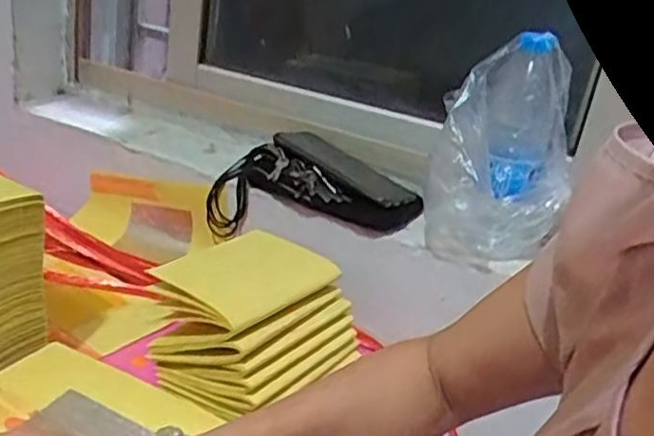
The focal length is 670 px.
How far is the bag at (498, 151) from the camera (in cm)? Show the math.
Edge pixels: (504, 45), (503, 268)
Actual size ~ 21.8 cm
Size in the image = sqrt((504 - 503)**2 + (268 - 45)**2) = 223 px
Distance = focal length * actual size / size in the image = 670 * 21.8 / 223 = 65.5 cm
